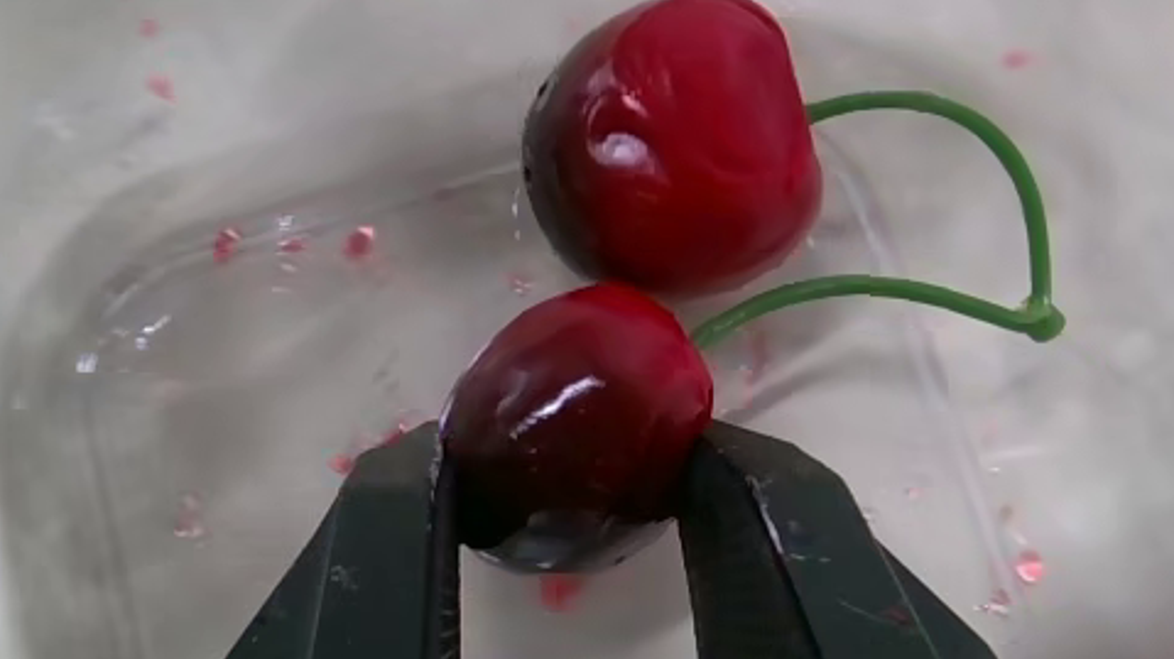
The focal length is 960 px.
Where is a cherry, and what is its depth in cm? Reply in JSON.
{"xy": [670, 172], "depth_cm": 9.5}
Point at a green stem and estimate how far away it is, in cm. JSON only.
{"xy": [1035, 319], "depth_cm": 11.6}
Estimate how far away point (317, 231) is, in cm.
12.2
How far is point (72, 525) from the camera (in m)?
0.113
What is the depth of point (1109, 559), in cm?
11.2
